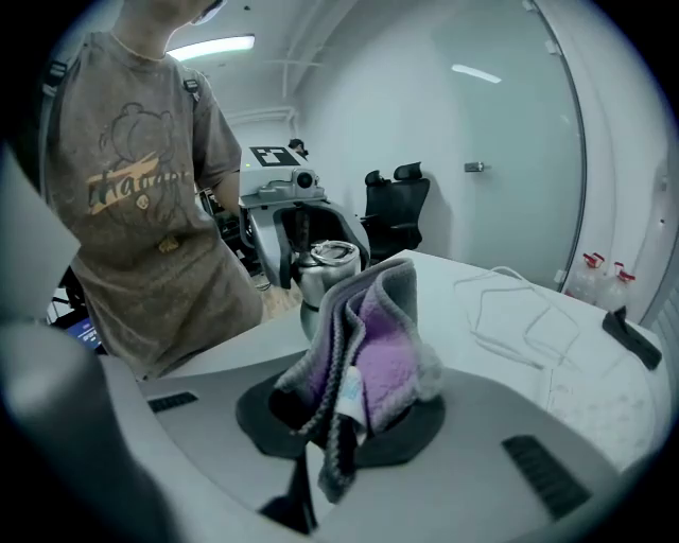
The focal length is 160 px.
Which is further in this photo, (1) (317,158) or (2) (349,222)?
(1) (317,158)

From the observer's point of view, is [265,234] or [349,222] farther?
[349,222]

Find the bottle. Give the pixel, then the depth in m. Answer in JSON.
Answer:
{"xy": [321, 275], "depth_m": 0.103}

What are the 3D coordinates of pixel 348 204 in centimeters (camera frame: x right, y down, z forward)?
(10.5, -108.6, 255.4)

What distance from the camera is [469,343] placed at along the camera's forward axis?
5.92 inches

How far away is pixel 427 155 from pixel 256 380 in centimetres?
189.3

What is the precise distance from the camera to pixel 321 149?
8.238ft

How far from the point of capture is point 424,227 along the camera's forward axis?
1.672 metres

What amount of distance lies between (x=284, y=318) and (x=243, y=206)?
186 millimetres

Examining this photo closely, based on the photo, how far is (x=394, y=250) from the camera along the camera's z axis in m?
1.329

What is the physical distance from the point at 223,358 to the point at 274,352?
0.266 feet

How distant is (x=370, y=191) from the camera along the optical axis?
193.0cm

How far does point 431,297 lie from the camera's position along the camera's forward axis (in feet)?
0.786

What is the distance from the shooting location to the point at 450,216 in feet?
4.468

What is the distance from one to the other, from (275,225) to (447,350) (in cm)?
21.8

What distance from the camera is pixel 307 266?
0.104m

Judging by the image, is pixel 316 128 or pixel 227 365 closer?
pixel 227 365

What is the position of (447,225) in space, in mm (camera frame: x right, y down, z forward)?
(1063, -448, 1431)
